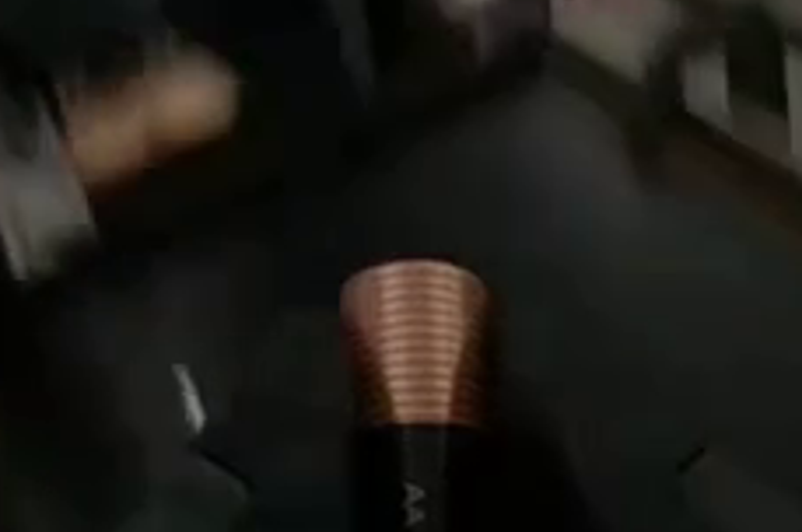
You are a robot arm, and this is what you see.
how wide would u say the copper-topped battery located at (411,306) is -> Around 1.1cm
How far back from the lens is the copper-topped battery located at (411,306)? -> Around 9.7cm
